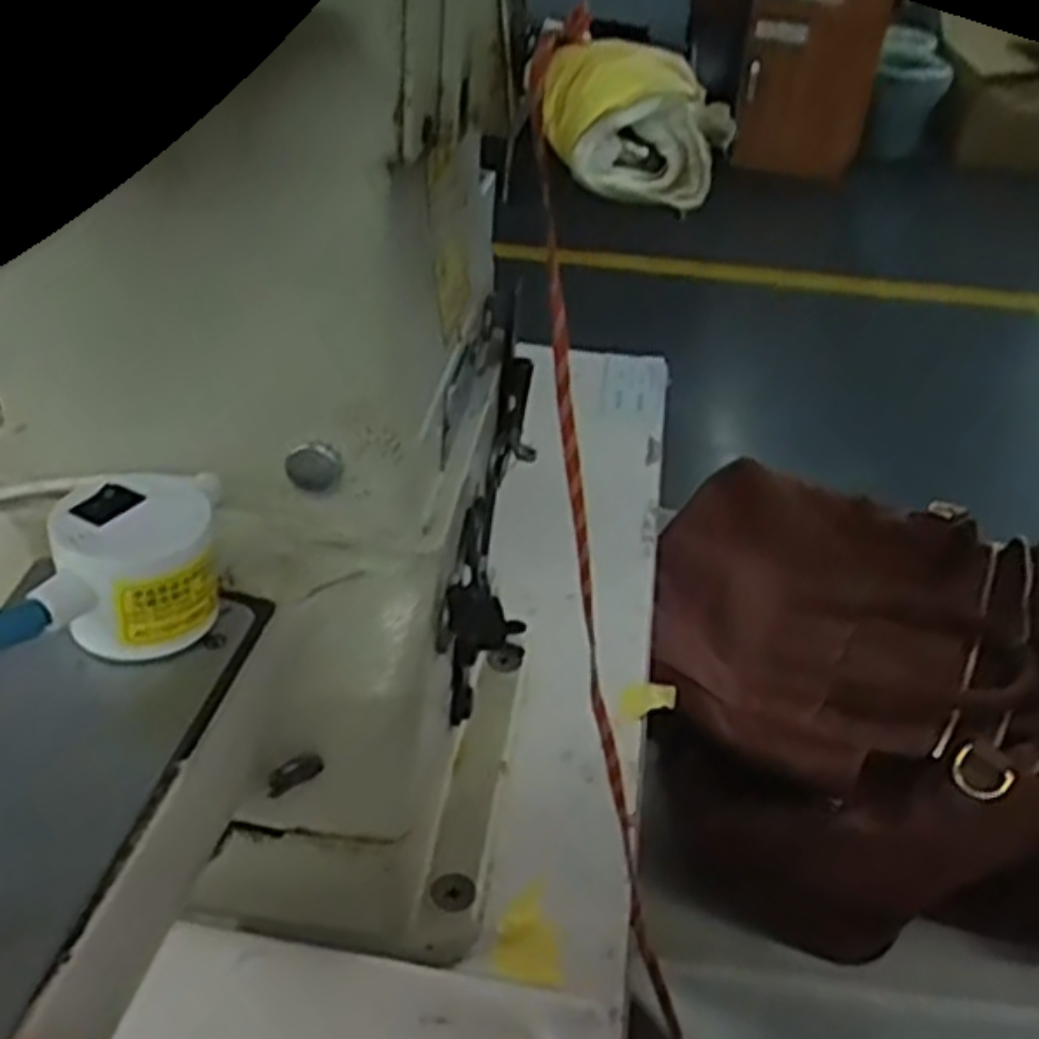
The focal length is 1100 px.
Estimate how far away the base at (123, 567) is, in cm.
26.4
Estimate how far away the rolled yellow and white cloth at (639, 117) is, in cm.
24.8
